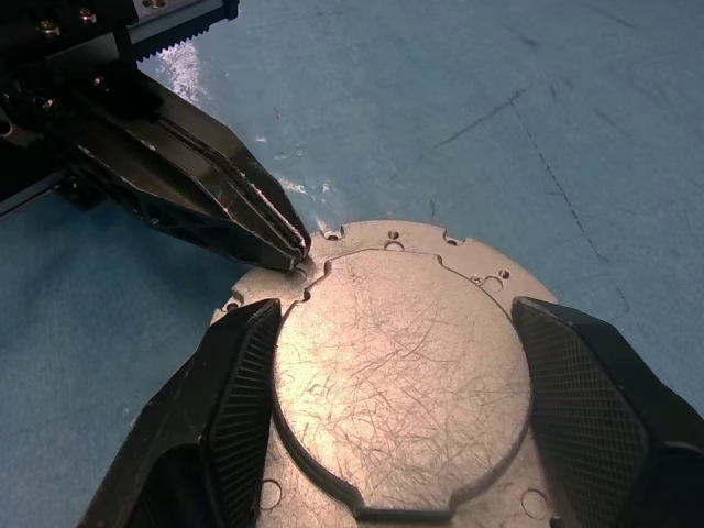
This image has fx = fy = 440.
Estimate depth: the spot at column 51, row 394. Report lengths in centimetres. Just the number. 13
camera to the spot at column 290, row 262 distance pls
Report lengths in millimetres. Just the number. 106
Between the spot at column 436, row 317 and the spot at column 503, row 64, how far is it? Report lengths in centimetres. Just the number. 18
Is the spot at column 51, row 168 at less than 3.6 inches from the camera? No
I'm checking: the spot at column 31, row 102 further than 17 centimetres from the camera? No
